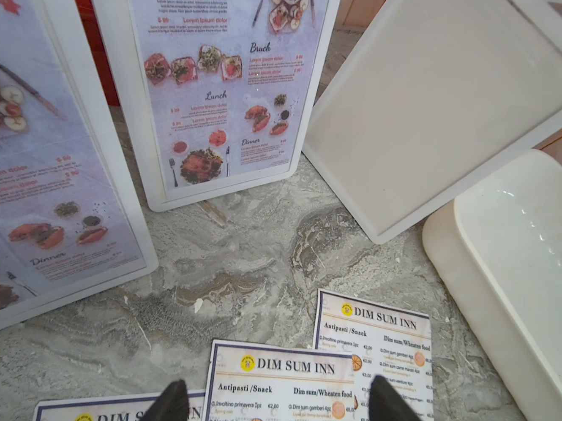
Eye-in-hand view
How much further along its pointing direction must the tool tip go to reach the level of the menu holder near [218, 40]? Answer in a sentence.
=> The axial distance from the jaws to the menu holder near [218, 40] is 16 cm.
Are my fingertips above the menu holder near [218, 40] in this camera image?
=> No.
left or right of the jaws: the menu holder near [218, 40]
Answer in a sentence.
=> To reach the menu holder near [218, 40], the hand has to go left.
